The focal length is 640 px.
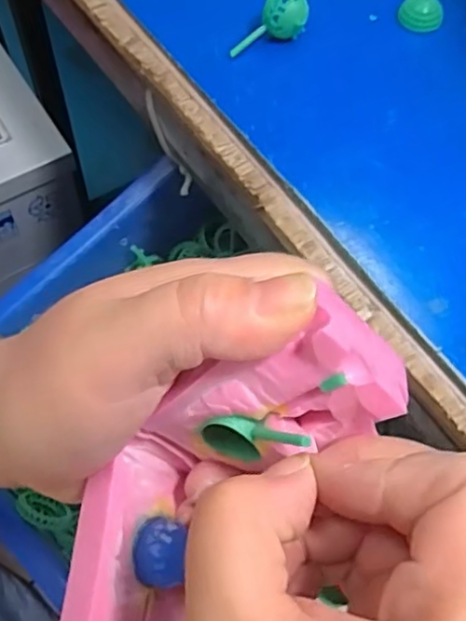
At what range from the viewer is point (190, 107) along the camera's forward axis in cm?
27.7

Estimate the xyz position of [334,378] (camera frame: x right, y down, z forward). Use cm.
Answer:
(2.4, 1.6, 15.2)

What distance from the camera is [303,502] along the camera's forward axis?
144mm

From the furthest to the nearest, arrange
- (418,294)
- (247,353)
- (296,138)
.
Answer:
(296,138) > (418,294) > (247,353)

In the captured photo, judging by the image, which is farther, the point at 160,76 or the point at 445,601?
the point at 160,76

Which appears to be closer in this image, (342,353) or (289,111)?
(342,353)

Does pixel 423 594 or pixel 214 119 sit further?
pixel 214 119

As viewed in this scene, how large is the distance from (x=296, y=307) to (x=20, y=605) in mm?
245

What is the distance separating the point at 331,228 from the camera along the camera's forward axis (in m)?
0.25

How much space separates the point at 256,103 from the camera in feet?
0.90

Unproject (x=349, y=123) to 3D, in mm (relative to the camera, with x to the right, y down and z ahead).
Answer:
(48, -78, 273)

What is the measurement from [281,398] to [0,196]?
358 millimetres

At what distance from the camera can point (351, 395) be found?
0.15 m

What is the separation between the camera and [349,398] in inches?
6.09

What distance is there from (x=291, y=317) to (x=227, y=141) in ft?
0.47

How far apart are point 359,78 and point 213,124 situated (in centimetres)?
6.8

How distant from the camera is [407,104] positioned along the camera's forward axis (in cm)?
27.8

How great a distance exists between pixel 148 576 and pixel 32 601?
0.557ft

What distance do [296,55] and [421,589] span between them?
238 millimetres

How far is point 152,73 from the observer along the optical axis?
0.29 metres

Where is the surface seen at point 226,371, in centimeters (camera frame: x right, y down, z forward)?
(-0.2, 1.5, 15.8)

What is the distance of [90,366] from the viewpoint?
148mm

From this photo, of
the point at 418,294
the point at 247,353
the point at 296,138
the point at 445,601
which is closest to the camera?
the point at 445,601
